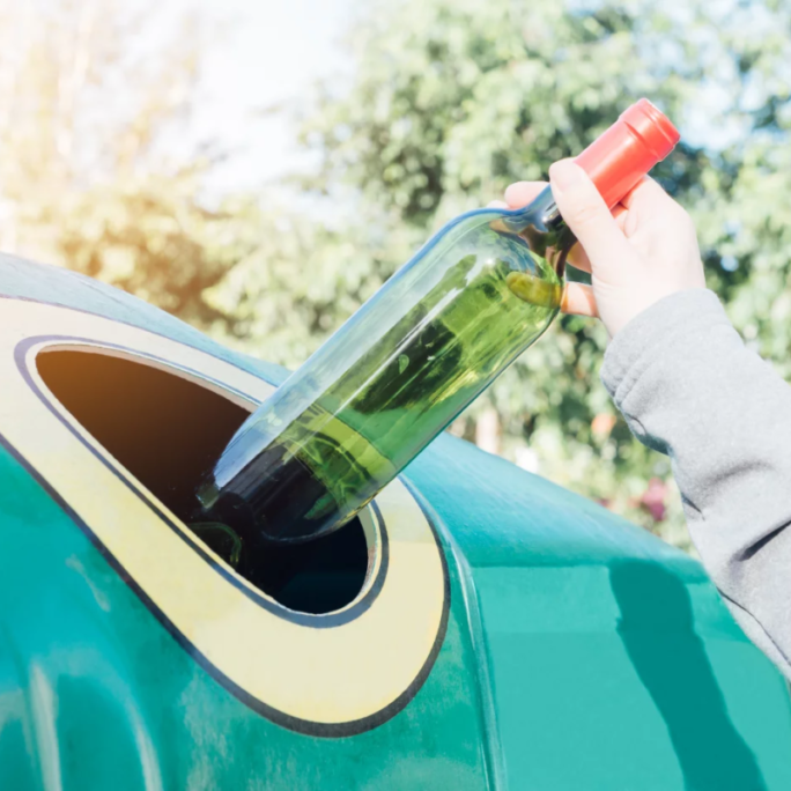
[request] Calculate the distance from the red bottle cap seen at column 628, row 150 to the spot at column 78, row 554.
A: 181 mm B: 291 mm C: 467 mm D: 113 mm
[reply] B
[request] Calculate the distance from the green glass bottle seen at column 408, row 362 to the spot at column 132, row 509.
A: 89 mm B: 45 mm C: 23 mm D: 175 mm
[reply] D
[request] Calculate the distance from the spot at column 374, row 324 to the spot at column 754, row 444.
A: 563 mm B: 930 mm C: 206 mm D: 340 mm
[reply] C
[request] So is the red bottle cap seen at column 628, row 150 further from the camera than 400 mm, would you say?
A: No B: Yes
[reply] B
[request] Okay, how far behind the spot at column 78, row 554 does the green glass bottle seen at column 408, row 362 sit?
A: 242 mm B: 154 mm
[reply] B
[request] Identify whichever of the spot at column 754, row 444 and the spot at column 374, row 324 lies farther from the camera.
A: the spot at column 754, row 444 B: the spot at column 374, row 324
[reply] B
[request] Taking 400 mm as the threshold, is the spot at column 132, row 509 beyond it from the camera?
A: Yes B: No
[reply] A
